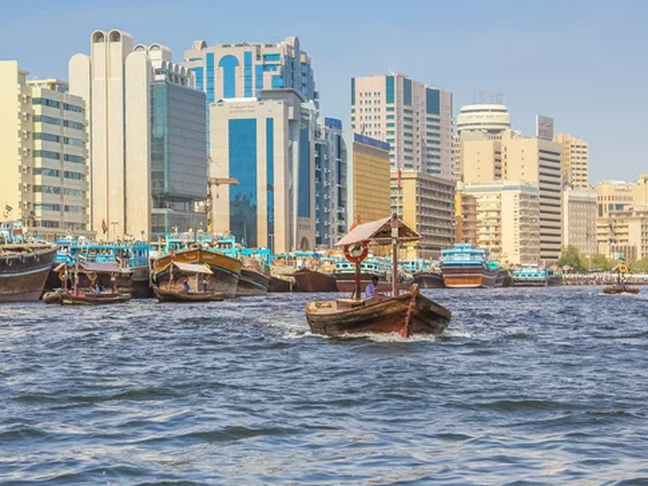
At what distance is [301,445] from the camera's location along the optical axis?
2567 cm

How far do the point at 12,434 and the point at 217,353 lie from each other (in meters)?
20.6

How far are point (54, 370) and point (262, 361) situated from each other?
6751mm

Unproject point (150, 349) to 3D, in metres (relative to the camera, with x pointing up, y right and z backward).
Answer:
(-3.66, -5.98, -49.26)

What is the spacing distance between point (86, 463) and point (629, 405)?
43.4 ft

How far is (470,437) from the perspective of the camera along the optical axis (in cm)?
2653

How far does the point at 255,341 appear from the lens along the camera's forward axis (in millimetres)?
53365

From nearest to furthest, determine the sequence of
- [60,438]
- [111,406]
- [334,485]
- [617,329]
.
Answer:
1. [334,485]
2. [60,438]
3. [111,406]
4. [617,329]

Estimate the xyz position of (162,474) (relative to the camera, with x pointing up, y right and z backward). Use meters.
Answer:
(-3.68, -2.57, -22.73)

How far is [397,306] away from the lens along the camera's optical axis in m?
48.6

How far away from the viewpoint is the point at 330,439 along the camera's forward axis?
26149 mm

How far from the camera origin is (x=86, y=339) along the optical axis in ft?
176

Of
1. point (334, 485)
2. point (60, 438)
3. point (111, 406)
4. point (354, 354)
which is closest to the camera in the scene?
point (334, 485)

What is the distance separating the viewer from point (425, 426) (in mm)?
27907

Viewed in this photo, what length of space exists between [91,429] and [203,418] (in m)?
2.55

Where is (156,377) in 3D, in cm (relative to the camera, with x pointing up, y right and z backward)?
(-354, -440, -3773)

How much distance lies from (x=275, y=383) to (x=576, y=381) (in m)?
7.78

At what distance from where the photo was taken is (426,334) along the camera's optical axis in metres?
50.8

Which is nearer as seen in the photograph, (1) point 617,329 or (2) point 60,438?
(2) point 60,438

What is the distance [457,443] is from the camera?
1014 inches

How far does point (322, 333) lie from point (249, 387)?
17323mm

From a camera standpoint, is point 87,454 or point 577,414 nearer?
point 87,454

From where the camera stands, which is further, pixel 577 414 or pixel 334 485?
pixel 577 414
